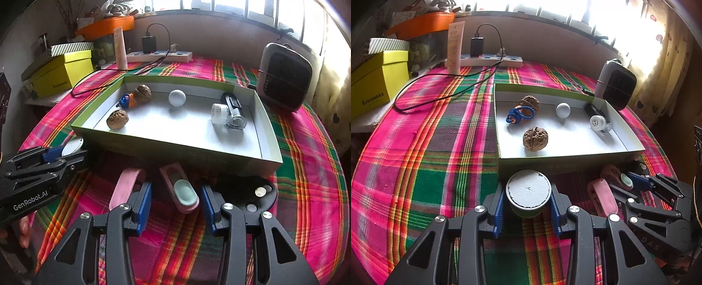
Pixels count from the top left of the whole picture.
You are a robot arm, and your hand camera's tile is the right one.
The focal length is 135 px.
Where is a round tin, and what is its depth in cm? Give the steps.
Location: (528, 189)
Edges: (508, 201), (551, 185)
Apparent size = √((551 − 508)² + (201 − 185)²) = 46 px
Physical size ≈ 3.3 cm
Depth = focal length × physical size / apparent size = 135 × 3.3 / 46 = 9.7 cm
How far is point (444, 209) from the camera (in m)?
0.10
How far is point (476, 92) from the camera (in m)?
0.23
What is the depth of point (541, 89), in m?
0.22
